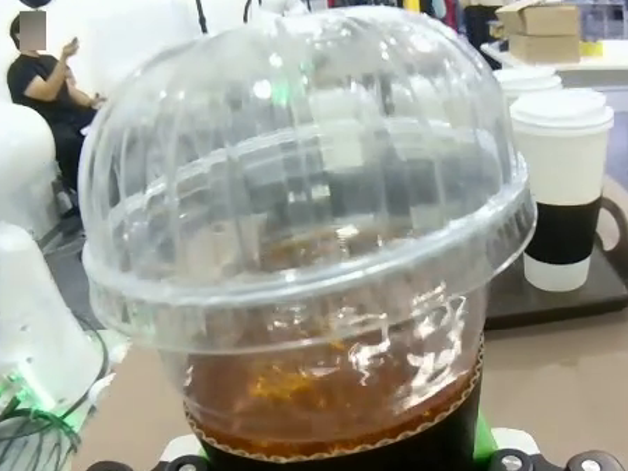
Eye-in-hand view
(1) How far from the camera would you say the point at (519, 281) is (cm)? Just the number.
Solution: 45.4
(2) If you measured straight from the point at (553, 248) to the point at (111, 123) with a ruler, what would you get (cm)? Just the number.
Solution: 39.3
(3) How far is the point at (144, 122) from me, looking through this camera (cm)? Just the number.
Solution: 8.4
